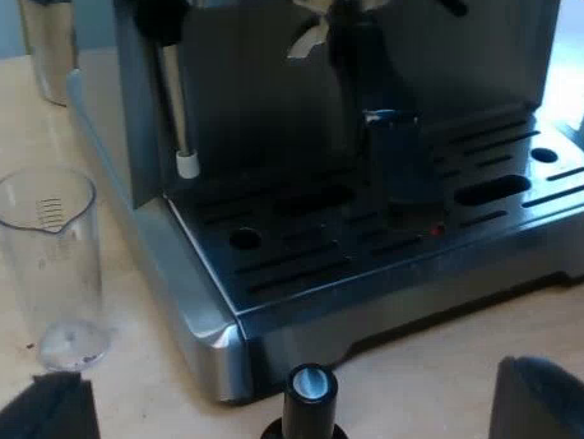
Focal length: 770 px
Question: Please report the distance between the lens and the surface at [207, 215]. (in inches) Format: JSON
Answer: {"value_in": 18}

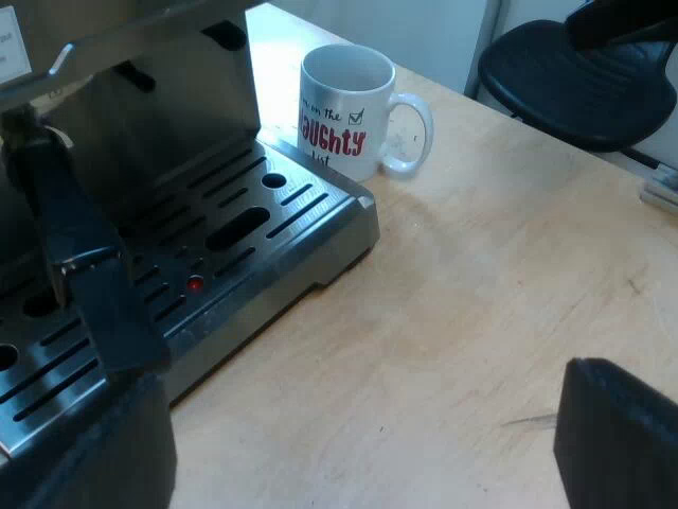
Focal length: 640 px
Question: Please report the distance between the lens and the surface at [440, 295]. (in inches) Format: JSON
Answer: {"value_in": 20}

